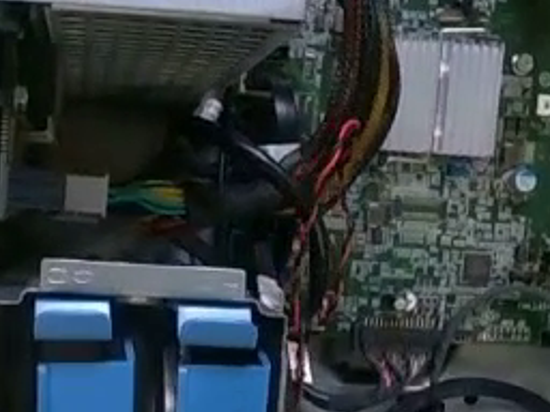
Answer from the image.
Operator: For this image, is the camera closer to the point at (50, 363) or not, when compared with the point at (316, 211)? (yes/no)
Robot: yes
Operator: What's the z-distance of the point at (329, 192) from the camera (m)?
Robot: approx. 0.269 m
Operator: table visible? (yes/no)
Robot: no
